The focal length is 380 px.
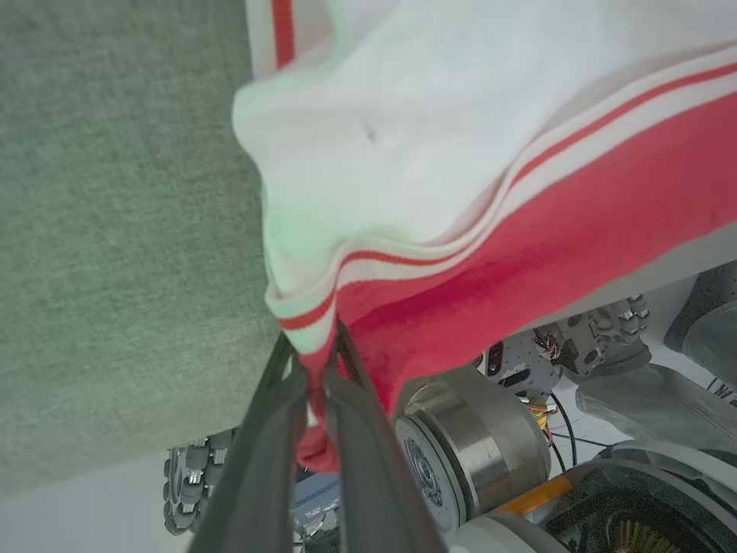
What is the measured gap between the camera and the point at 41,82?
65 millimetres

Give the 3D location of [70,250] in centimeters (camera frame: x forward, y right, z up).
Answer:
(8.5, -7.4, 0.6)

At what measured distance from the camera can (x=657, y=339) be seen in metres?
0.777

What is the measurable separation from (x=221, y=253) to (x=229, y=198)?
1.7 centimetres

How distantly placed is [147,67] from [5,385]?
0.105m

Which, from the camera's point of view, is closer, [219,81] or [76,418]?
[219,81]

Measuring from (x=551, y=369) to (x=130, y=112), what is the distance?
1.997 ft

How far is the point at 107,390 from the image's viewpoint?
11.6cm

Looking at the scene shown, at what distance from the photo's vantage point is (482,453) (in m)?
0.372

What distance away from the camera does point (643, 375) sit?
0.683 meters

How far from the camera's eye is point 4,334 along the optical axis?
3.58 inches

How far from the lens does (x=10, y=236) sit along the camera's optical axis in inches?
3.05

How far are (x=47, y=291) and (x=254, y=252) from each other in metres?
0.055

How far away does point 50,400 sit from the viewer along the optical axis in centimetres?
11.0

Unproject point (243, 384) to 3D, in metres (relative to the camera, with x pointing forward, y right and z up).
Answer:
(0.136, -0.046, -0.040)

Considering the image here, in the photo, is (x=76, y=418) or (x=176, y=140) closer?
(x=176, y=140)

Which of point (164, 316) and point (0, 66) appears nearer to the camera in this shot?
point (0, 66)

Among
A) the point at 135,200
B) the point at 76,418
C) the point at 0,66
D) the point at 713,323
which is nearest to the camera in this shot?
the point at 0,66

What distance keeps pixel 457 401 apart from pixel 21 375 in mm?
370

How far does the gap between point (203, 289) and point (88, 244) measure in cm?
3.2

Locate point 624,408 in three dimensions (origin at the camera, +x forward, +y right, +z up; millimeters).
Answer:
(665, 418, -216)

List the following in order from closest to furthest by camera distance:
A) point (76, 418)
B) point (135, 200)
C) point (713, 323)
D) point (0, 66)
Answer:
point (0, 66) → point (135, 200) → point (76, 418) → point (713, 323)

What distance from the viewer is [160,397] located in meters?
0.126
